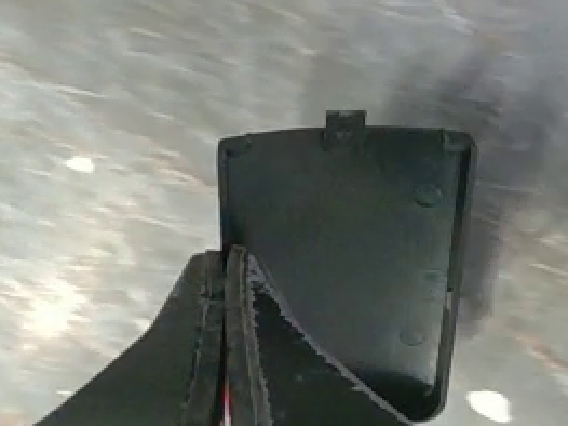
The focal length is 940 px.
How far away from the viewer does point (562, 223) sit in m? Format: JSON
Answer:
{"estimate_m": 0.160}
How far away from the viewer does point (208, 89) sit in m? Format: JSON
Answer:
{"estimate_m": 0.181}
How far away from the viewer does point (456, 249) sit in m? Format: JSON
Answer:
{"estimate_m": 0.148}
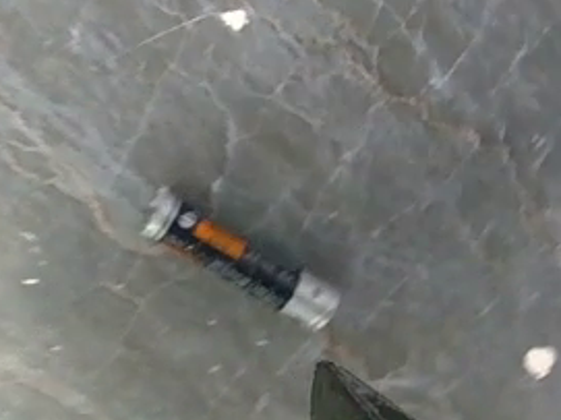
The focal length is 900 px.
How far away from the viewer does point (437, 112) sit in m? Format: JSON
Answer:
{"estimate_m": 0.182}
How far away from the viewer does point (48, 243) sit in m? Format: JSON
Answer:
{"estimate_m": 0.179}
How far away from the viewer does point (1, 108) sit in m? Format: JSON
Answer:
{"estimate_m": 0.170}
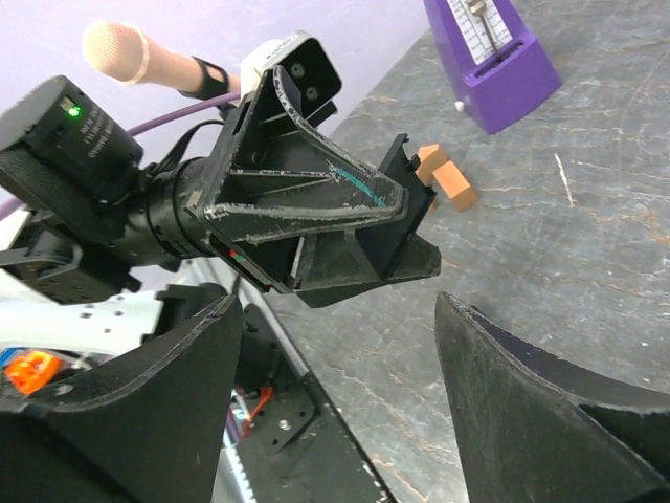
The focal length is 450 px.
How far away from the viewer does point (110, 402) sit in m? Format: JSON
Answer:
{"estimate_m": 0.067}
How far away from the viewer does point (153, 460) sit in m? Format: JSON
Answer:
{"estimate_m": 0.081}
How far away from the viewer does point (198, 42) sit in m? Format: JSON
Answer:
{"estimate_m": 0.607}
